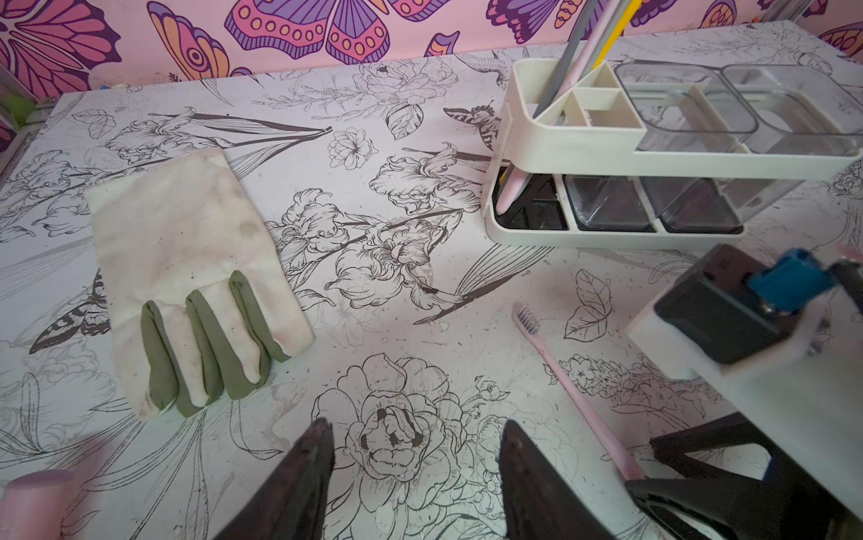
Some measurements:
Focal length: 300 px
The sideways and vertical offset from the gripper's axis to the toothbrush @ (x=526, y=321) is 3.4 inches to the right and 2.3 inches down.
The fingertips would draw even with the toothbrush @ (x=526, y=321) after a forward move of 5.3 inches.
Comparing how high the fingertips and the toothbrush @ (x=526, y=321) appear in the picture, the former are lower.
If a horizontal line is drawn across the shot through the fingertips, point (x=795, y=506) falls below it.
